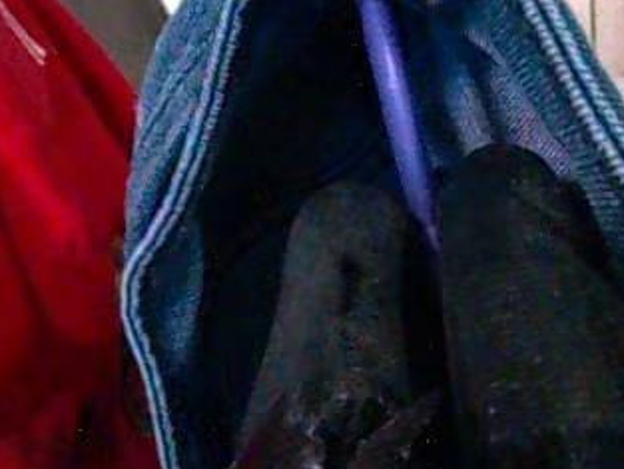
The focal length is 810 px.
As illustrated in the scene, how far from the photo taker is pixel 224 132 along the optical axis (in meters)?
0.101

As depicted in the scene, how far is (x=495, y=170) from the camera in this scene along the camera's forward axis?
0.087m

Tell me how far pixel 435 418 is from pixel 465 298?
10mm

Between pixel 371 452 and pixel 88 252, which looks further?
pixel 88 252

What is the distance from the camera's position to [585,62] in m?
0.085

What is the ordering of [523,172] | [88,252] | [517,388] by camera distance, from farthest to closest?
[88,252], [523,172], [517,388]

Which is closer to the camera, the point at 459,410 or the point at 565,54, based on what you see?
the point at 459,410

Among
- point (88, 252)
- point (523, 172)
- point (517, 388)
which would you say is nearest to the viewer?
point (517, 388)

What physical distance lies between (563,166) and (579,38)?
0.58 inches

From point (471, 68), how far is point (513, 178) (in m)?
0.027

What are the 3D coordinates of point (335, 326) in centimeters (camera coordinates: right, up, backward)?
(0.2, -0.7, -6.9)

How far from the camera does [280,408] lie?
0.064m

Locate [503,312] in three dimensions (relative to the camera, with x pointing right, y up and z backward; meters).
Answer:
(0.015, -0.006, -0.065)

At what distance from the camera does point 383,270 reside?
0.256ft

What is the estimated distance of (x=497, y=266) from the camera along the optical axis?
0.070 metres

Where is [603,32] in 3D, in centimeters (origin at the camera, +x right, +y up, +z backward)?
(26.8, 18.5, -70.9)

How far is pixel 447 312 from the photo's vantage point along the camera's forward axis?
0.070 m

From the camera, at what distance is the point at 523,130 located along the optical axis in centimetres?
10.0

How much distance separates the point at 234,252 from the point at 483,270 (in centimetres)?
6.1

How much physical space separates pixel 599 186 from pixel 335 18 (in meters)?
0.047

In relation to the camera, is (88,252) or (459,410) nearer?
(459,410)

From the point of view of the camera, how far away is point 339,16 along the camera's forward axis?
0.112m
